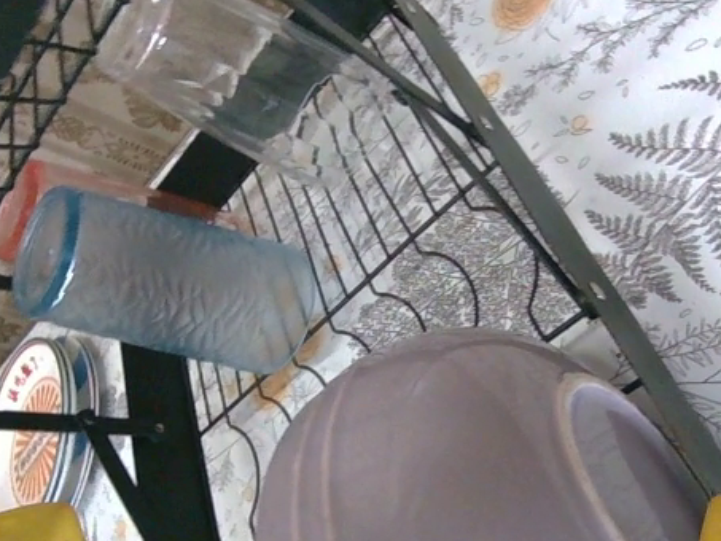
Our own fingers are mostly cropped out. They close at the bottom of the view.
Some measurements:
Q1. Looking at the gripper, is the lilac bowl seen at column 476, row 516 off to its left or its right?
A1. Right.

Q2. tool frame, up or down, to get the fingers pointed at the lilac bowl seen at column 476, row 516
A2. You'd move down.

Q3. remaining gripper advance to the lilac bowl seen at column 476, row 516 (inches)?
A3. It's 1.2 inches.

